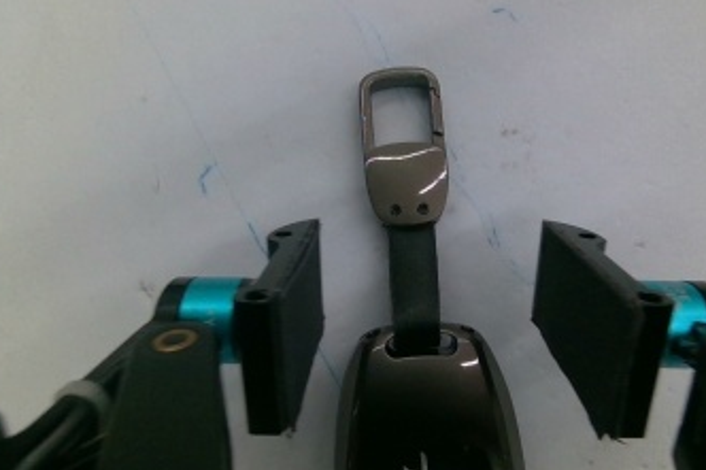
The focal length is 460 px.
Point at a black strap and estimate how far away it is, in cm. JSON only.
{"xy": [413, 305], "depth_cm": 10.6}
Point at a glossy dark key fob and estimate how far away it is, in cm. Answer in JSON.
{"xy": [426, 420], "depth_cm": 9.6}
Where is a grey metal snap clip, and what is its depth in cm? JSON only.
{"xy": [405, 164], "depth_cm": 11.3}
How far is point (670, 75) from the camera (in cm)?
12.4
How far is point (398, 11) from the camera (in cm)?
12.9
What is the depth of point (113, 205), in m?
0.125
